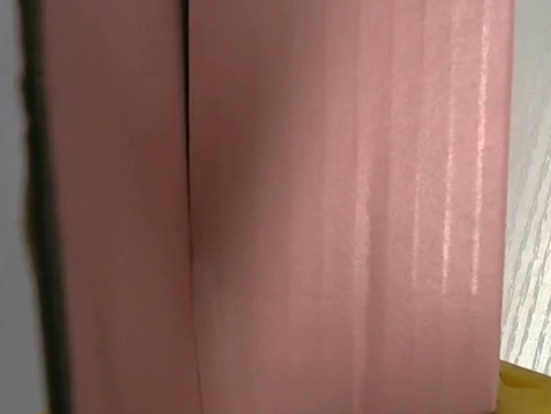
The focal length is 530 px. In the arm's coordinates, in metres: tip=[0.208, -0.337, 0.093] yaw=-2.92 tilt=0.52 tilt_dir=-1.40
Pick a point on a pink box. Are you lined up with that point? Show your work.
Pink box: pixel (340, 199)
Spot straight below the gripper: (360, 382)
Gap right in the image ~ -0.002 m
Gap up in the image ~ 0.030 m
Image right, in the arm's axes = (cos(yaw), sin(yaw)) = (cos(-2.92), sin(-2.92)) = (-0.976, -0.220)
Image up, in the arm's axes = (-sin(yaw), cos(yaw)) = (0.220, -0.976)
Move = gap right * image right + gap up * image up = -0.002 * (-0.976, -0.220) + 0.030 * (0.220, -0.976) = (0.009, -0.029) m
Goal = tip + move = (0.208, -0.337) + (0.009, -0.029) = (0.217, -0.366) m
Distance to move = sqrt(0.009**2 + (-0.029)**2) = 0.030 m
Lined up (within 0.02 m)? 0.030 >= 0.02, so no
